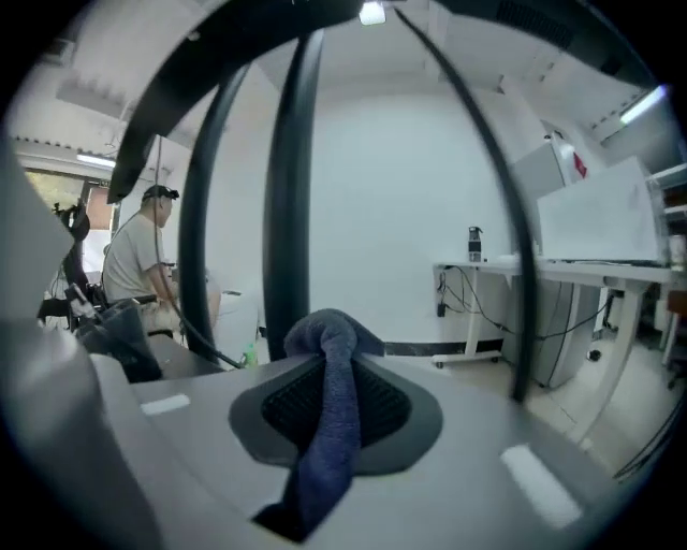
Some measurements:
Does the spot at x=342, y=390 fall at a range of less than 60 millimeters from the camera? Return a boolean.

false

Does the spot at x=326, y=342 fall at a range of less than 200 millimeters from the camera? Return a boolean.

true

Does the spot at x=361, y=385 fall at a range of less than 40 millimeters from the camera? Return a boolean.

false

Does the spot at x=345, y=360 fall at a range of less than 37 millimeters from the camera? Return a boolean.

false

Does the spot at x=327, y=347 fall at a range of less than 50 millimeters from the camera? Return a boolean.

false

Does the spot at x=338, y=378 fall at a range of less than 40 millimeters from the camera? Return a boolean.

false

